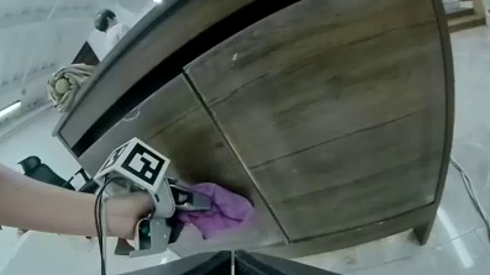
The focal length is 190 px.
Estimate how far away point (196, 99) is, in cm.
27.3
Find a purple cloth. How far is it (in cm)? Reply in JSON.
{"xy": [232, 211], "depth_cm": 34.5}
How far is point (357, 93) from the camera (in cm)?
22.5
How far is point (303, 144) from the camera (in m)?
0.288
